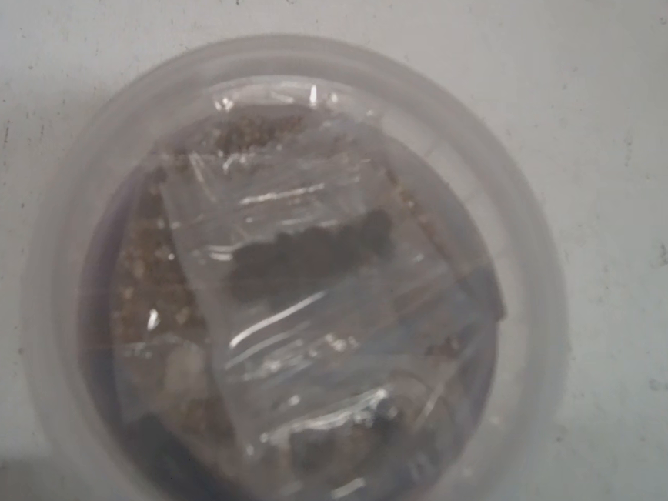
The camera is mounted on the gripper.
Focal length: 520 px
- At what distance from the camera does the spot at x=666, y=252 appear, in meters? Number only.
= 0.171
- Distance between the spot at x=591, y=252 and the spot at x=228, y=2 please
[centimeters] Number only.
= 12.9
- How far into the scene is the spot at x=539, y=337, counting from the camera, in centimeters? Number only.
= 14.8
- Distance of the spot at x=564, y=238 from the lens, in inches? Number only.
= 6.4
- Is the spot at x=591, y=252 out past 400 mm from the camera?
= no
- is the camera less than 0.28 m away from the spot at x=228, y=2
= yes
